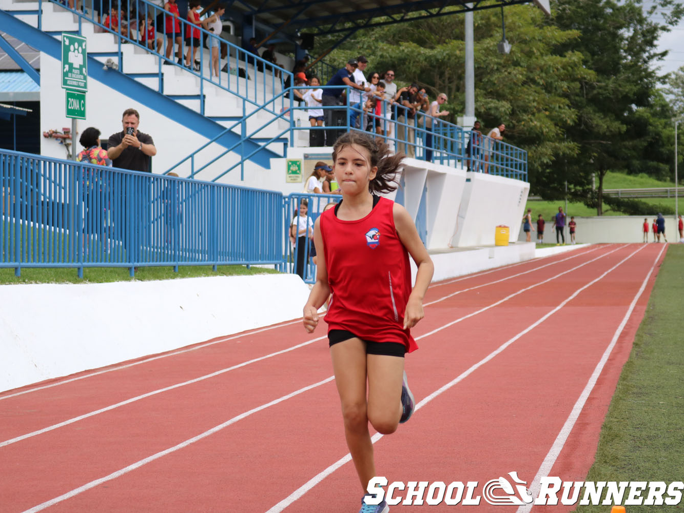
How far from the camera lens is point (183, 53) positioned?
21.9 metres

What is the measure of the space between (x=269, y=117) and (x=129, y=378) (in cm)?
1311

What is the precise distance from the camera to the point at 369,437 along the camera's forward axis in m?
4.77

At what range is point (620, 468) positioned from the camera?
221 inches

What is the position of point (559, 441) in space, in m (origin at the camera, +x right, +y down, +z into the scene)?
(1.51, 1.29, 6.52)

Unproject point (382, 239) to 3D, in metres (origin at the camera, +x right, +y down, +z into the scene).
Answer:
(0.20, -0.08, 4.71)

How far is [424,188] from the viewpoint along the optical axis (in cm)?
2729

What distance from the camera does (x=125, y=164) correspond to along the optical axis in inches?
523

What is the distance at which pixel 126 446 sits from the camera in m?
6.59

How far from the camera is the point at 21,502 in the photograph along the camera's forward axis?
5.22 metres

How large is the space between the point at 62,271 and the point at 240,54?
1749 centimetres

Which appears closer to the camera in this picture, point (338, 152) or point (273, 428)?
point (338, 152)

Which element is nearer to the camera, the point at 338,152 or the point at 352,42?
the point at 338,152

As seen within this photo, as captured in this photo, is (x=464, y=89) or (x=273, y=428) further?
(x=464, y=89)

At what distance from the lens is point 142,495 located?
210 inches

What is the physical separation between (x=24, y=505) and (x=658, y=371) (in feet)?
21.4

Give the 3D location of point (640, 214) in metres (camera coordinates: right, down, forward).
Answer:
(23.02, -3.26, 72.01)

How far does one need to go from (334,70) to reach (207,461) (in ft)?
99.0

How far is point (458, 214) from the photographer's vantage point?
31896mm

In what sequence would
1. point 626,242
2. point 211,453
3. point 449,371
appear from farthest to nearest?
1. point 626,242
2. point 449,371
3. point 211,453

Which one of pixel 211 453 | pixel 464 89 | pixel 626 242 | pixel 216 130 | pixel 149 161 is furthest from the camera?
pixel 626 242

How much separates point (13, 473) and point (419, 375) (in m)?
4.69

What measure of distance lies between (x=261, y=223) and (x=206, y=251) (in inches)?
84.1
